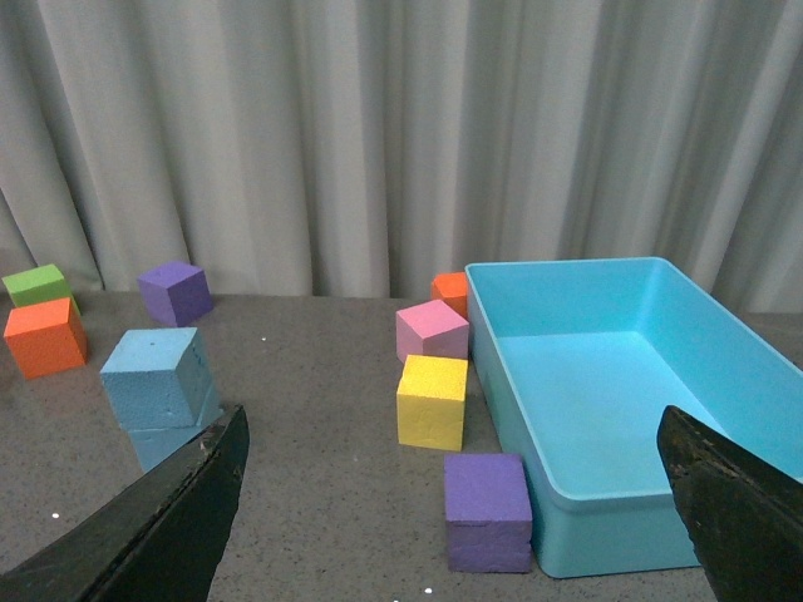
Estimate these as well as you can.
The span of the yellow block at pixel <430, 395> from edge to edge is 5.9 cm.
